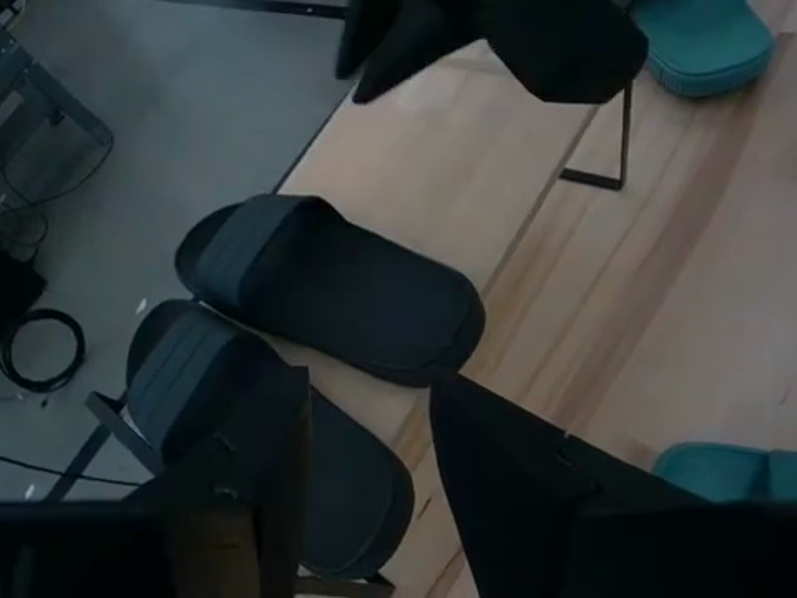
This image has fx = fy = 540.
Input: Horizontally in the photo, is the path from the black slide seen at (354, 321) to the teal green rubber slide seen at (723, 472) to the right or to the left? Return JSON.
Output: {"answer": "right"}
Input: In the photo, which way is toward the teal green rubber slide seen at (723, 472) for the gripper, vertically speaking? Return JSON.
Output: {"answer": "down"}
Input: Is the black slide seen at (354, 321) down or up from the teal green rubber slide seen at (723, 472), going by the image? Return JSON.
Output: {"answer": "up"}
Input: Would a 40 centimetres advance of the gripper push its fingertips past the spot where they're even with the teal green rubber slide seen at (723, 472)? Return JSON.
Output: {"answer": true}
